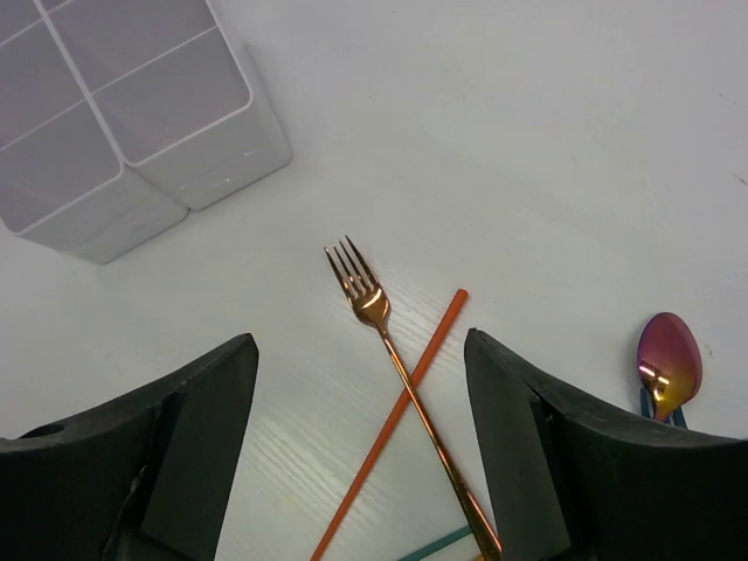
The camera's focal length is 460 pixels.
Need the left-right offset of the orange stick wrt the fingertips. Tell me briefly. Best guess: 2.3 inches right.
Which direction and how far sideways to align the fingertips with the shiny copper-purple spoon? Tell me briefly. Roughly 6.4 inches right for the shiny copper-purple spoon.
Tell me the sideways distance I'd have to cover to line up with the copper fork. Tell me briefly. Around 0.2 inches left.
